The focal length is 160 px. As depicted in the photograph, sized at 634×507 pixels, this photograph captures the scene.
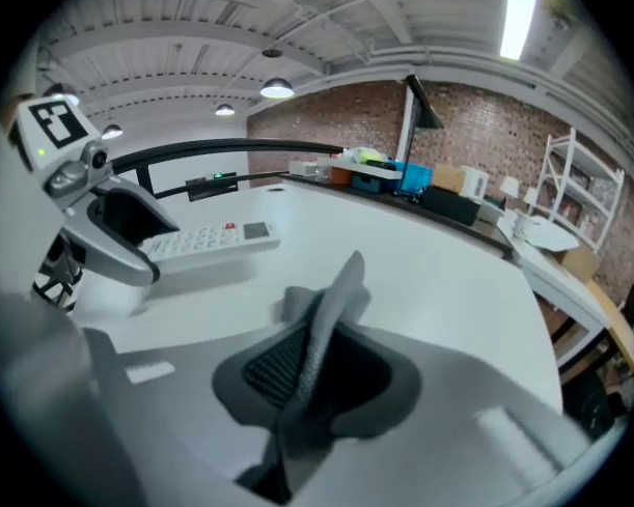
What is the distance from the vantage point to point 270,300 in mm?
142

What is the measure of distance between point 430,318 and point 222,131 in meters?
6.470

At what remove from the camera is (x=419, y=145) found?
70.40 inches

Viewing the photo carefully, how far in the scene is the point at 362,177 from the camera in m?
0.610

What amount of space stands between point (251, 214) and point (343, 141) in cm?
318.6

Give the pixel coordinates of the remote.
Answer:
[204, 238]

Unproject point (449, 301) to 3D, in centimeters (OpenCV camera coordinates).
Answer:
(15.2, 5.6, 14.3)

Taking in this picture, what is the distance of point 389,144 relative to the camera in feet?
6.893

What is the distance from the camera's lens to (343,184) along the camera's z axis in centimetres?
70.8

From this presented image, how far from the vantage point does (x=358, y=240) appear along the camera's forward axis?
0.247 meters

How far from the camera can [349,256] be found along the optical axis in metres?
0.209

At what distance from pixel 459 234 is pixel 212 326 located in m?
0.644

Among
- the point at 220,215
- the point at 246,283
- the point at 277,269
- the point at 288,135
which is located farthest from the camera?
the point at 288,135

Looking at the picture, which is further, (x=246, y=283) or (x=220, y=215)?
(x=220, y=215)

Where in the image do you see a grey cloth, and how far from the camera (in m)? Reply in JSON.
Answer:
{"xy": [326, 318], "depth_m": 0.100}

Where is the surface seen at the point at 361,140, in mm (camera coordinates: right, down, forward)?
(805, -2050, 2386)

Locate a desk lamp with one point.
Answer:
(419, 103)

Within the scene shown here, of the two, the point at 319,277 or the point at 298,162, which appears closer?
the point at 319,277

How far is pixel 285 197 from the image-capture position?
1.415 ft

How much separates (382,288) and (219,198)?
49.6 centimetres
